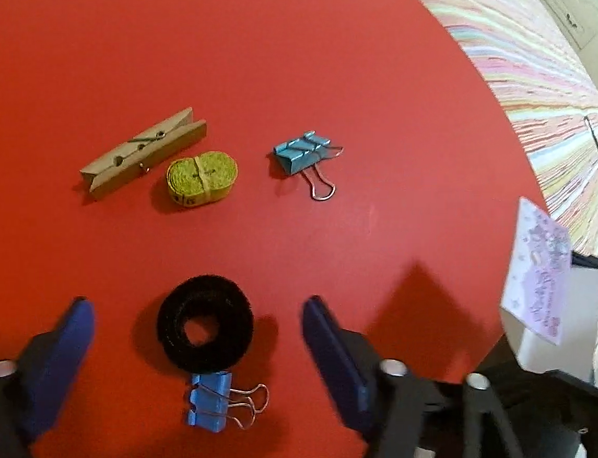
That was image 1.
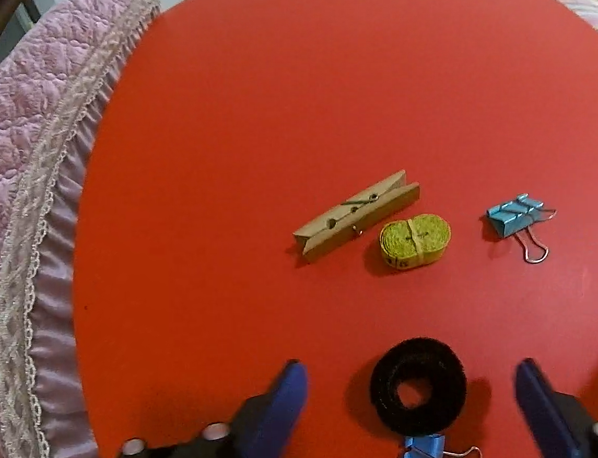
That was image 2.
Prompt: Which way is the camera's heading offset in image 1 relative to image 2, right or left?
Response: right

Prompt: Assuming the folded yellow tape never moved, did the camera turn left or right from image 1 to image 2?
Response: left

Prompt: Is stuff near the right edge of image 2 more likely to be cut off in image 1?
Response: no

